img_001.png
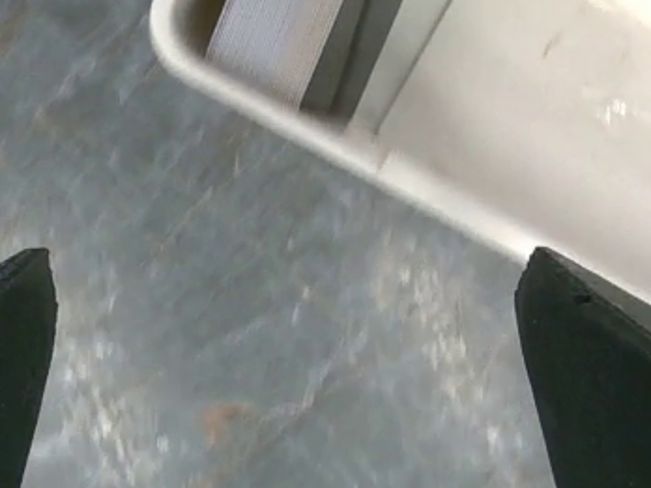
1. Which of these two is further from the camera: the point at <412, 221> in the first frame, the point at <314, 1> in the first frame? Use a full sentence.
Ranking the point at <412, 221> in the first frame and the point at <314, 1> in the first frame by depth, the farther comes out as the point at <412, 221> in the first frame.
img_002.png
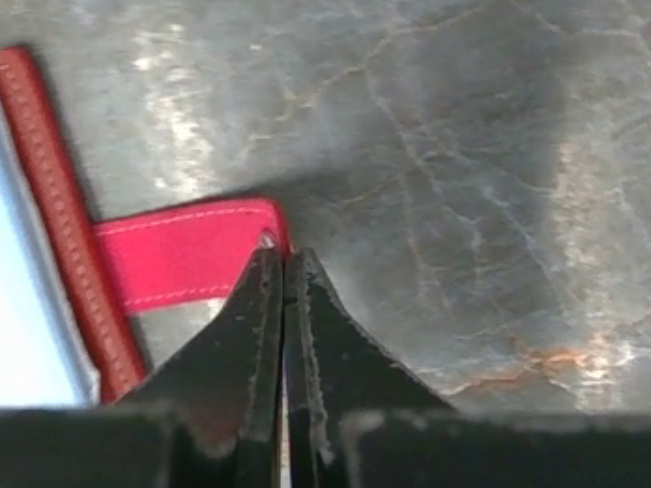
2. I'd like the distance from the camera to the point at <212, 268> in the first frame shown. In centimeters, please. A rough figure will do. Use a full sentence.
The estimated depth of the point at <212, 268> in the first frame shown from the camera is 27 cm.
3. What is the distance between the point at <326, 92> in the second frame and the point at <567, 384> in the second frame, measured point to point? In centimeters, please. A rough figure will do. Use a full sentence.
The actual distance between the point at <326, 92> in the second frame and the point at <567, 384> in the second frame is close to 8 cm.
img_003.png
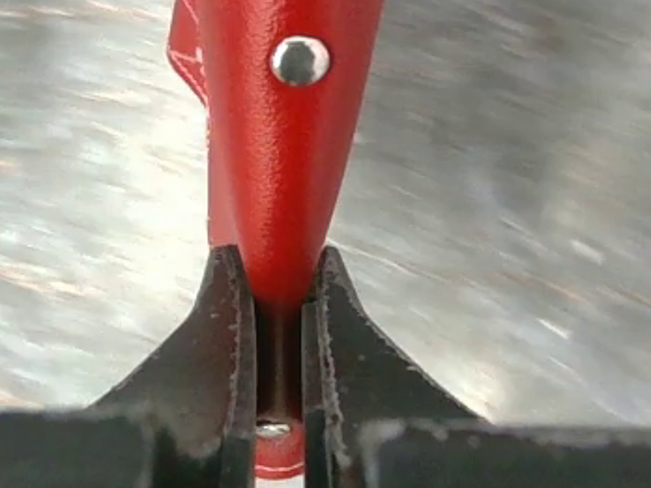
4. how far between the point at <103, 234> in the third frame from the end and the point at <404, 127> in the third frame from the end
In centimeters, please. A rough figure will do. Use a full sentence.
The actual distance between the point at <103, 234> in the third frame from the end and the point at <404, 127> in the third frame from the end is close to 11 cm.
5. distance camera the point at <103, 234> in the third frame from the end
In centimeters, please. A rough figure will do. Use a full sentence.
The point at <103, 234> in the third frame from the end sits 27 cm from the camera.
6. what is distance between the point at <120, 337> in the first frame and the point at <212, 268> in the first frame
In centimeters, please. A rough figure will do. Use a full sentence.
The distance of the point at <120, 337> in the first frame from the point at <212, 268> in the first frame is about 4 cm.
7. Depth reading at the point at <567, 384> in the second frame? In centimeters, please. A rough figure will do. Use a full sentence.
The camera is separated from the point at <567, 384> in the second frame by 17 cm.
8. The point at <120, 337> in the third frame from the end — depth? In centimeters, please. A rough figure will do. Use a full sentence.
The distance from the camera to the point at <120, 337> in the third frame from the end is 28 cm.
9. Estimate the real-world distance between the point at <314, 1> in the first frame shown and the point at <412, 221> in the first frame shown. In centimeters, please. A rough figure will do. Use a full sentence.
In the real scene, the point at <314, 1> in the first frame shown and the point at <412, 221> in the first frame shown are separated by 9 cm, point to point.
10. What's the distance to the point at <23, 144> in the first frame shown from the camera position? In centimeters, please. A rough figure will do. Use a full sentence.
The distance from the camera to the point at <23, 144> in the first frame shown comes out to 26 cm.
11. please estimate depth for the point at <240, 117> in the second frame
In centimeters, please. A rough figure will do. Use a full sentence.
The point at <240, 117> in the second frame appears at a camera distance of 16 cm.
